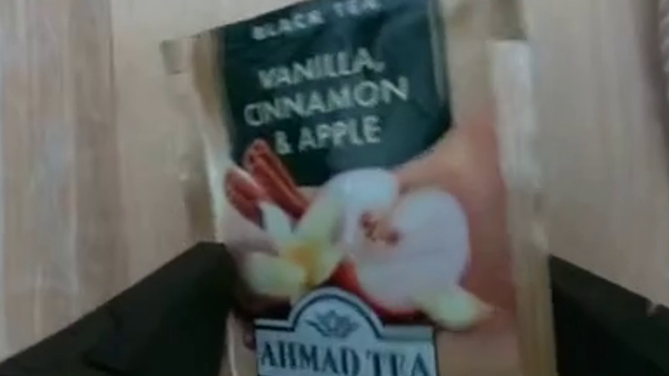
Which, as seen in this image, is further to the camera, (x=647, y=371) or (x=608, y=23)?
(x=608, y=23)

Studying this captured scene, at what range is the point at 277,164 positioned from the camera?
83 millimetres

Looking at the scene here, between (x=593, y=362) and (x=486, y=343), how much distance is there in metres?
0.01

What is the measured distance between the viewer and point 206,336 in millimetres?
85

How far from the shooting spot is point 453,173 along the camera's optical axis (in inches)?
3.07

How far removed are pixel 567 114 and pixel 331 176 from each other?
43 millimetres

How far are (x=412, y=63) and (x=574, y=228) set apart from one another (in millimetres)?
44

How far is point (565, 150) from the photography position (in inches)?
3.81

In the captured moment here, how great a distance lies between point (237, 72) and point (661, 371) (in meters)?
0.07

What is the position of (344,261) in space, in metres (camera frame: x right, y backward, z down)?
(0.001, -0.083, 0.011)

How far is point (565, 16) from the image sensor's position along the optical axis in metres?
0.09

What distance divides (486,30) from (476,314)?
0.128ft

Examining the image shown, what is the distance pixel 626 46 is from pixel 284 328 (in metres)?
0.07

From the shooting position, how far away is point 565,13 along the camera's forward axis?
0.309 feet

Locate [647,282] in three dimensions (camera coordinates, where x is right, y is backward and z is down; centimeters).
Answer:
(5.3, -9.9, 1.6)

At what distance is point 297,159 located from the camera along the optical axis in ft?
0.27

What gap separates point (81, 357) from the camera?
6.0 centimetres

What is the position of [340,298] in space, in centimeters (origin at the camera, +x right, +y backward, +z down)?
(0.1, -8.3, 1.6)

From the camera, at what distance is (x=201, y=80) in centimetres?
8.5
